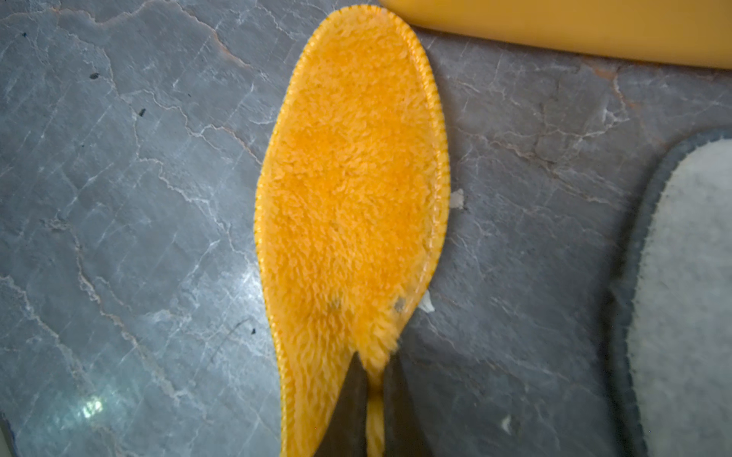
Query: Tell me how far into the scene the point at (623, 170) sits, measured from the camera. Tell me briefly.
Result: Relative to the camera, the point at (623, 170) sits at a depth of 10.4 centimeters.
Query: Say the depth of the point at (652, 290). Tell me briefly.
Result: In camera coordinates, the point at (652, 290) has a depth of 9.0 centimeters.
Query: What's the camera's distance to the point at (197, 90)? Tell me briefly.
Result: Along the camera's viewing axis, the point at (197, 90) is 13.4 centimeters out.
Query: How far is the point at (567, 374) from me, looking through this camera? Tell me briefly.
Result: In this image, the depth of the point at (567, 374) is roughly 9.2 centimeters.
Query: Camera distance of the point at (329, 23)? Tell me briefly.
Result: In camera coordinates, the point at (329, 23) has a depth of 12.4 centimeters.
